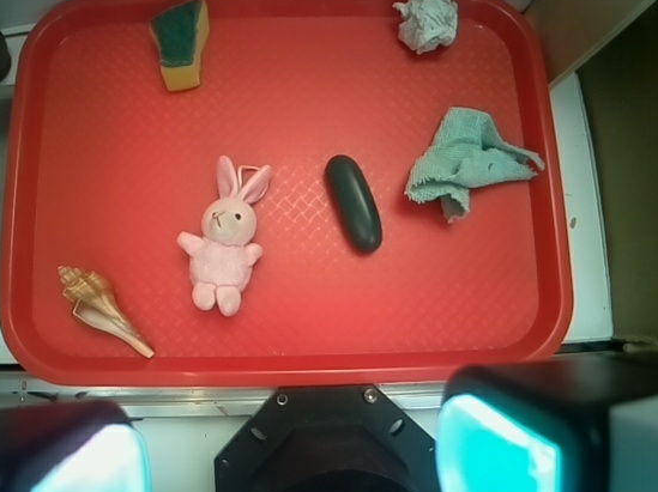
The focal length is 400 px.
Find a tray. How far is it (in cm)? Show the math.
Position in the image: (16, 212)
Edges: (5, 192), (560, 179)
Size in pixels = √((560 − 5)² + (192 − 179)²) = 555 px
Physical size ≈ 43.4 cm
Depth = focal length × physical size / size in pixels = 400 × 43.4 / 555 = 31.3 cm
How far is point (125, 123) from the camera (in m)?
0.315
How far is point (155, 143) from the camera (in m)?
0.313
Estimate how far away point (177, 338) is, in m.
0.299
